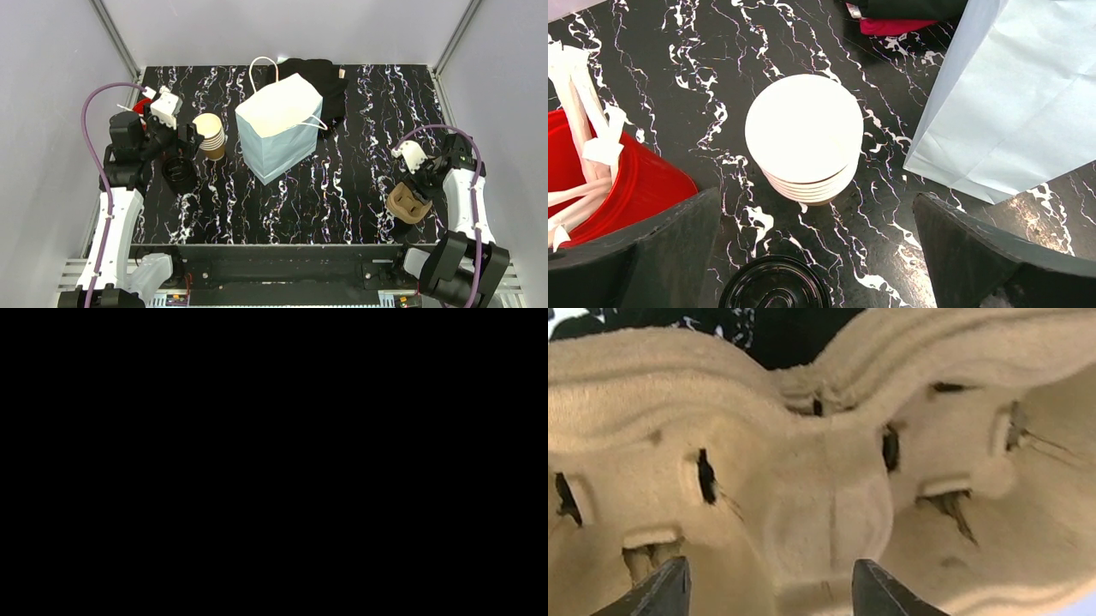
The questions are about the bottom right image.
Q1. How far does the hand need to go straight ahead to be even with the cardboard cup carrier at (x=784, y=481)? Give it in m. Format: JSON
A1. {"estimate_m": 0.009}

